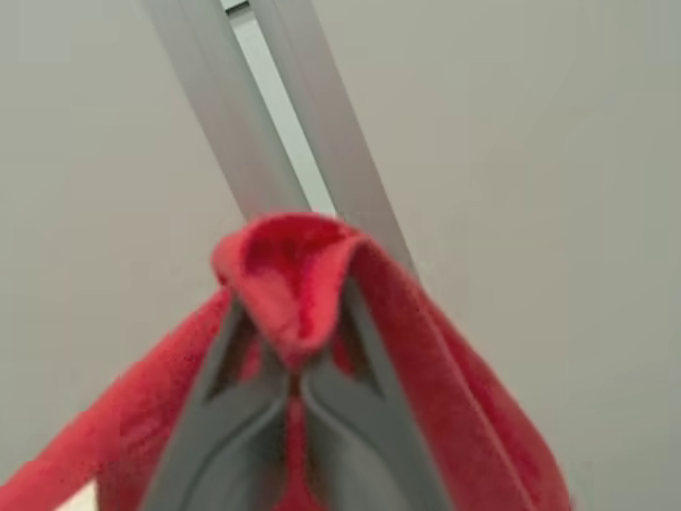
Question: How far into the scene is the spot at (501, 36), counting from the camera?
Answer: Somewhere near 425 millimeters.

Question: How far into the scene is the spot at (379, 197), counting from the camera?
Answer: Somewhere near 457 millimeters.

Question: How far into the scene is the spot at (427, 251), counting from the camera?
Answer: Somewhere near 462 millimeters.

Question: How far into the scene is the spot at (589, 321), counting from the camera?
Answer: Somewhere near 470 millimeters.

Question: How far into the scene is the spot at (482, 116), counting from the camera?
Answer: Somewhere near 438 millimeters.

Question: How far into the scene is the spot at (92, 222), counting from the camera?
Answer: Somewhere near 472 millimeters.

